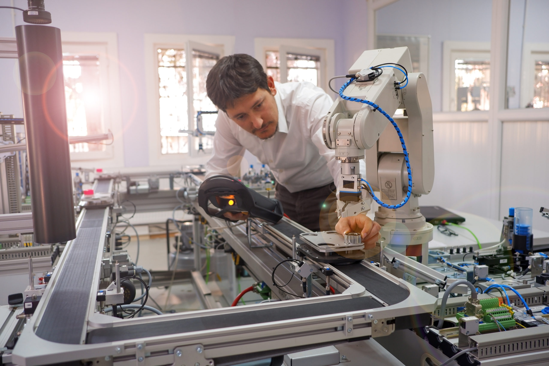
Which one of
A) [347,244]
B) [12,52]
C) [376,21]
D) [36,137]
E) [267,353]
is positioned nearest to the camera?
[267,353]

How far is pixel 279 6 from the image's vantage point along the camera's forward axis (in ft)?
19.3

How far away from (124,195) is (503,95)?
3.29m

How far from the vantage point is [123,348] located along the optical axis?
0.72 metres

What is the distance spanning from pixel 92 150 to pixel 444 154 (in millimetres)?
4332

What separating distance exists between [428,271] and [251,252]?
69cm

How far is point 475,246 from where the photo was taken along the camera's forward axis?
1.68 meters

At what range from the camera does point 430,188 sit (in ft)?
4.20

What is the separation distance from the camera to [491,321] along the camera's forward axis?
954 mm

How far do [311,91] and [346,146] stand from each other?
90 cm

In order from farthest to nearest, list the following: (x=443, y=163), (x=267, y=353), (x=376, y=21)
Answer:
(x=376, y=21)
(x=443, y=163)
(x=267, y=353)

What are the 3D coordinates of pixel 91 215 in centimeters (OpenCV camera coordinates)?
(-91, 16, 207)

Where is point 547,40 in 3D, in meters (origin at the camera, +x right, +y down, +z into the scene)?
(2.15, -1.12, 3.27)

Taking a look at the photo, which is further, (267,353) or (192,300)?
(192,300)

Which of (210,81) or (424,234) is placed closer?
(424,234)

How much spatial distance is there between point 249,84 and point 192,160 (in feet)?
14.0

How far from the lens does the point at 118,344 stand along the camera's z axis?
72 cm

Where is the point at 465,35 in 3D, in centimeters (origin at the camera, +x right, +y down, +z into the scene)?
(213, -165, 463)

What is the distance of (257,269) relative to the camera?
1469 mm

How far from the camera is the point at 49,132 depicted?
3.20 feet

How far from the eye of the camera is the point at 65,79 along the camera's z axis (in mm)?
5293

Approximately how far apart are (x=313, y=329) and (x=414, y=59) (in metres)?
4.86

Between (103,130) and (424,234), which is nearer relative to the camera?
(424,234)
